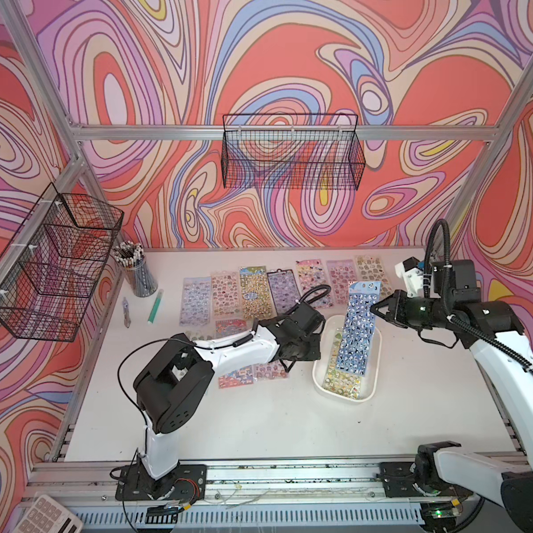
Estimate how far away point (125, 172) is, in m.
1.01
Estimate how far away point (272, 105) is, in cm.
88.2
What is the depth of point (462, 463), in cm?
57.7
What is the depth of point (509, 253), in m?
0.89
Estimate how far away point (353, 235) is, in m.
1.23
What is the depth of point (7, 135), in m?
0.71
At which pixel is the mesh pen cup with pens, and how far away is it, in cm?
(130, 256), 96.1 cm
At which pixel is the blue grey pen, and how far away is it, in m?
(125, 304), 1.054 m
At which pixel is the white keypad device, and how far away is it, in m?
(43, 515), 0.693 m
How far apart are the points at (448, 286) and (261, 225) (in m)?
0.74
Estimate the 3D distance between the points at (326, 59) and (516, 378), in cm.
79.7
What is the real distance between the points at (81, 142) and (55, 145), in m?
0.07
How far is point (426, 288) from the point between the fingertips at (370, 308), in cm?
13.0
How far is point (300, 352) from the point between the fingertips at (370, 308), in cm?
19.0
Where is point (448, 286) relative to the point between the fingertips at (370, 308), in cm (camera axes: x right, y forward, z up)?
7.4, -18.6, 5.5
